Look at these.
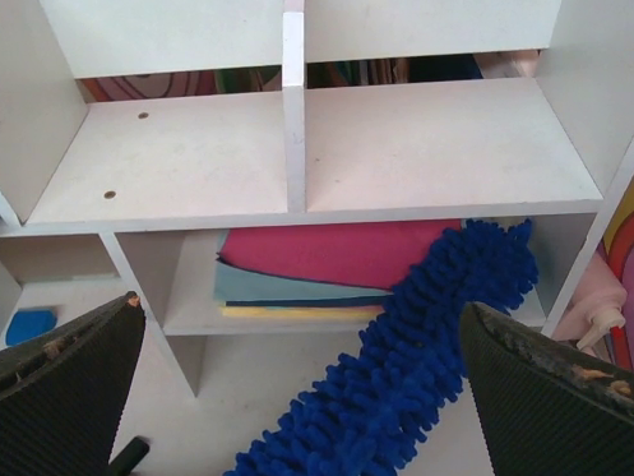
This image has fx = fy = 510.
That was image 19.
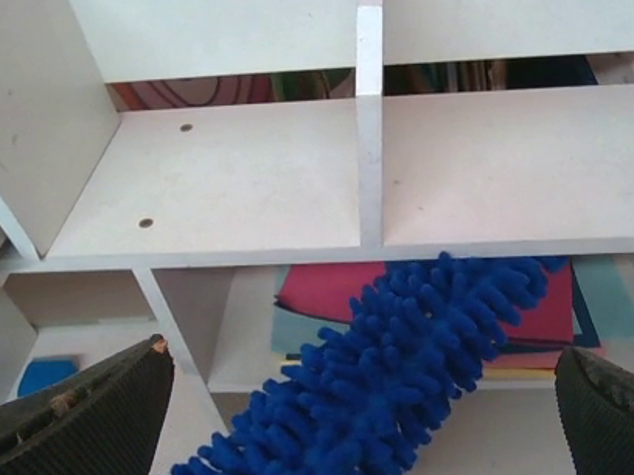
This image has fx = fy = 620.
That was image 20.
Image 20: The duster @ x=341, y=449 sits 252 mm from the camera.
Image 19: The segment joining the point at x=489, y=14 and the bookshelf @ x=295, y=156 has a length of 191 mm.
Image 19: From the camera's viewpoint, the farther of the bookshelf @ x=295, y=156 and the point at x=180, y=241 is the point at x=180, y=241.
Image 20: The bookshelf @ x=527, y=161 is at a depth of 352 mm.
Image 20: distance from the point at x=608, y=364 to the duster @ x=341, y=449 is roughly 153 mm
